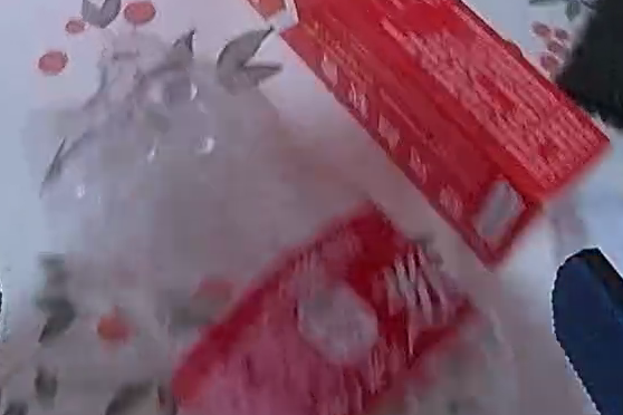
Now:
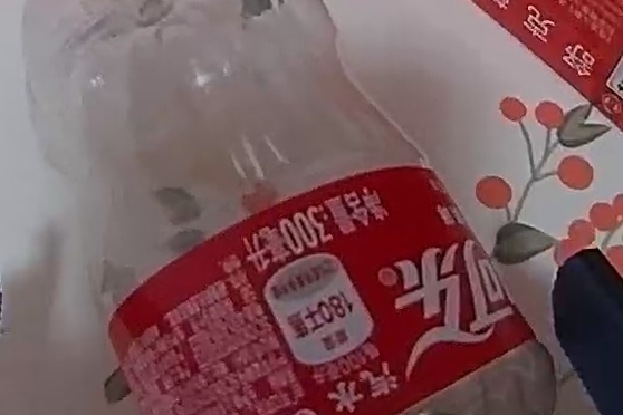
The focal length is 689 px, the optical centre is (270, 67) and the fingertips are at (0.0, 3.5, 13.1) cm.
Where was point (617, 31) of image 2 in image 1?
[480, 185]
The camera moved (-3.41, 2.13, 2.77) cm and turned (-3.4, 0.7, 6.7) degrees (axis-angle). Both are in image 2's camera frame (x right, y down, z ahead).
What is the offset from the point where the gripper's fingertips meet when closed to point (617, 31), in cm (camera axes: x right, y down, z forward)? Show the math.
Same point in image 1: (480, 185)
Lens distortion: too large to triangulate
Estimated depth ≈ 14.4 cm
Right of the camera ≈ 8.0 cm
Down from the camera ≈ -0.8 cm
From the fingertips = (right, down, depth) − fingertips = (8.0, -0.8, 14.4) − (0.0, 3.5, 13.1) = (8.0, -4.3, 1.3) cm
If I closed now, would that point be between the fingertips? no
